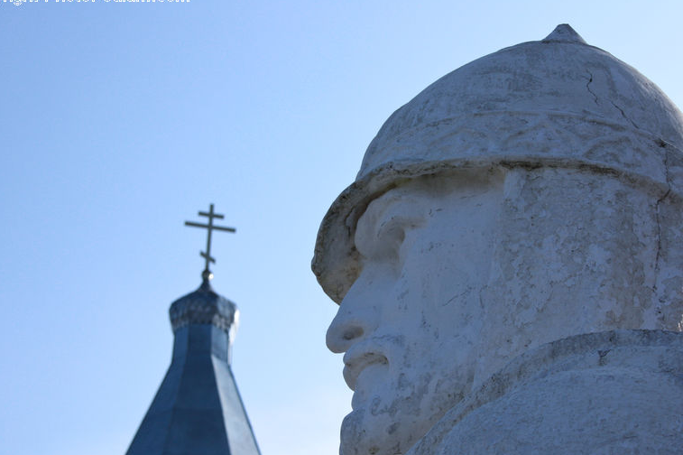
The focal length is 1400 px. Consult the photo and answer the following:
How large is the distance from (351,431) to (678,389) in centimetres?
136

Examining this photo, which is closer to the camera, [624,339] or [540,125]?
[624,339]

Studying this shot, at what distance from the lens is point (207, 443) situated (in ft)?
99.9

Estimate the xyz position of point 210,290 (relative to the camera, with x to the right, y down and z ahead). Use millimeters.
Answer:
(-3436, 1648, 36896)

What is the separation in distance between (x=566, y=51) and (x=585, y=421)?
2095mm

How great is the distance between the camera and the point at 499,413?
2.89 meters

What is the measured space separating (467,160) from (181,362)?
30528 millimetres

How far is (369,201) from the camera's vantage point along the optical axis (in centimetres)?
452

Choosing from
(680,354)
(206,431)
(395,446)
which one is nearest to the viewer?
(680,354)

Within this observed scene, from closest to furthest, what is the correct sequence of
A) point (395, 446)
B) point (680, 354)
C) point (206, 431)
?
point (680, 354) → point (395, 446) → point (206, 431)

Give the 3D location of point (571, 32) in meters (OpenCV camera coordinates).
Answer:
(0.80, -0.68, 4.89)

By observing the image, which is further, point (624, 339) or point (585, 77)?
point (585, 77)

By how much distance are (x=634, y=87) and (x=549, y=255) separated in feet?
2.77

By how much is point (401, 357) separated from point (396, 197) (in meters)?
0.59

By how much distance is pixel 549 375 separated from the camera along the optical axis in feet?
10.2

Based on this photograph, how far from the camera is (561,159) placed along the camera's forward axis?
13.4 feet

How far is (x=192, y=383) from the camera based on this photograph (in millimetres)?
33029

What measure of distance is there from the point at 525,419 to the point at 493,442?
0.08m

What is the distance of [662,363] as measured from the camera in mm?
2981

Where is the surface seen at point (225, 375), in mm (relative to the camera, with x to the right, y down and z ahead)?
(-2839, 3599, 34236)

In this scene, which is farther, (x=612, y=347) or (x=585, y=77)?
(x=585, y=77)

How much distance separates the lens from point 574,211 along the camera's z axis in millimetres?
3982

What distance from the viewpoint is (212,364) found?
34.1 metres
